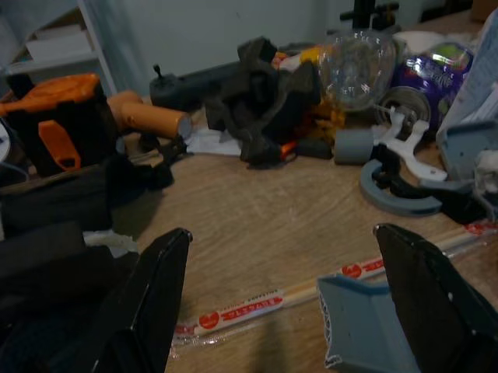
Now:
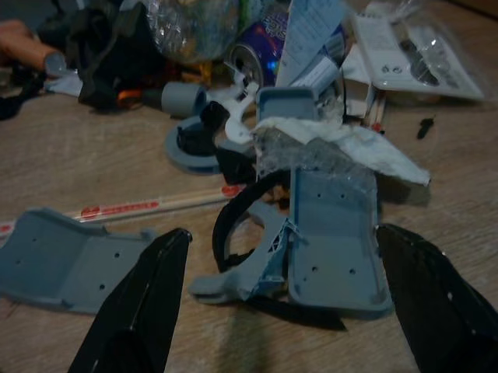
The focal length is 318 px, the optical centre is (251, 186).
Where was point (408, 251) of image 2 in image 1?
on the gripper
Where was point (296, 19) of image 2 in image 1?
[480, 58]
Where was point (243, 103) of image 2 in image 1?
[410, 142]
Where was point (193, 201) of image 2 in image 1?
[442, 245]
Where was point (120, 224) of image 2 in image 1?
hidden
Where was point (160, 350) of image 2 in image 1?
on the gripper
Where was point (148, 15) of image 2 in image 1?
[319, 70]
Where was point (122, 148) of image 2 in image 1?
[316, 201]
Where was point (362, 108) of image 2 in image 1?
out of view
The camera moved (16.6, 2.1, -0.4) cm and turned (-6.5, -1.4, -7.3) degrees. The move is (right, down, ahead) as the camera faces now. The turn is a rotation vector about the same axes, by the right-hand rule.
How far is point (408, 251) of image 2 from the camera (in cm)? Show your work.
Same point in image 1: it moves with the camera, so can't triangulate
Depth by eye: about 8.6 cm
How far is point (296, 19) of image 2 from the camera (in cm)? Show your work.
Same point in image 1: (480, 58)
Lens distortion: small
Corrected for the turn = (480, 58) rotated by (6.5, 1.4, 7.3) degrees = (522, 45)
Disparity in x = 522 - 296 = 226 px
Pixels from centre = 522 - 251 = 271 px
Depth = (focal length * move right - pixels from centre * move ahead) / disparity = (318 * 16.6 - 271 * (-0.4)) / 226 = (5278.8 - (-108.4)) / 226 = 5387.2 / 226 = 23.8 cm
